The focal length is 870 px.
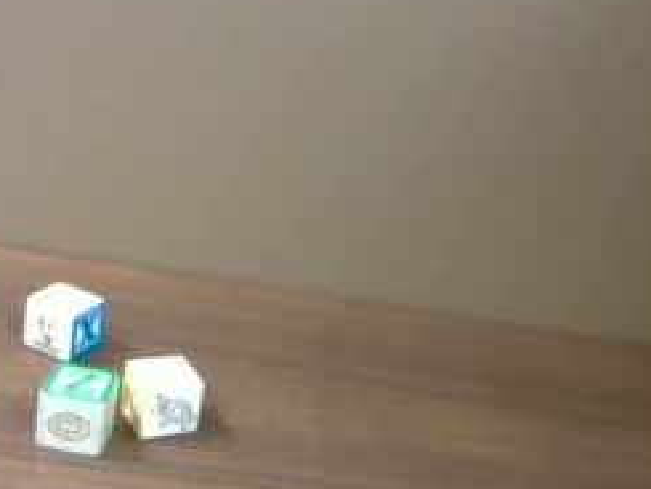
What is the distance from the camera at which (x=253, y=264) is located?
64.1 cm

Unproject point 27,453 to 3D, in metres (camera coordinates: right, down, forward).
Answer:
(-0.137, 0.097, 0.410)

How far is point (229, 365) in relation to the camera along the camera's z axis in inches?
20.58

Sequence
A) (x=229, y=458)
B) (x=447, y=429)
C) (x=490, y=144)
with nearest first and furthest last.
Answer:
(x=229, y=458) → (x=447, y=429) → (x=490, y=144)

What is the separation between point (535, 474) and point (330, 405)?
12.5 centimetres

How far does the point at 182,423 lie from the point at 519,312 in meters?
0.325

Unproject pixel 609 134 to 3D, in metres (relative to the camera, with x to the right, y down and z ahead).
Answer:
(0.210, -0.081, 0.624)

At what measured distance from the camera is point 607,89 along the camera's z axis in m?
0.612

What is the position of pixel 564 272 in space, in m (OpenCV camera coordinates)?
(0.189, 0.022, 0.664)

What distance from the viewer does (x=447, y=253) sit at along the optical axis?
0.650 meters

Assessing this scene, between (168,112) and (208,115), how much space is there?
26 mm

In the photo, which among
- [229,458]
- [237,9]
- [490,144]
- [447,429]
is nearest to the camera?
[229,458]

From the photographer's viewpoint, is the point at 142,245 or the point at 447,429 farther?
the point at 142,245

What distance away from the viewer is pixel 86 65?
0.584 m

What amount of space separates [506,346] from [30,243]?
13.58 inches

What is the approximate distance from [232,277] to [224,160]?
0.087m

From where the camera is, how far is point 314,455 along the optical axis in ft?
1.484

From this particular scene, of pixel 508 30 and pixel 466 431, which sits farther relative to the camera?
pixel 508 30

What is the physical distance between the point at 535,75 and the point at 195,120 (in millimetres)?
237

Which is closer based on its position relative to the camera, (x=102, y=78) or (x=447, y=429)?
(x=447, y=429)

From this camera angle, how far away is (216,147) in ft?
1.996

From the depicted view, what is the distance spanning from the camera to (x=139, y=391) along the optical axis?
0.431 meters

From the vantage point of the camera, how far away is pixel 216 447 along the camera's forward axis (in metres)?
0.442
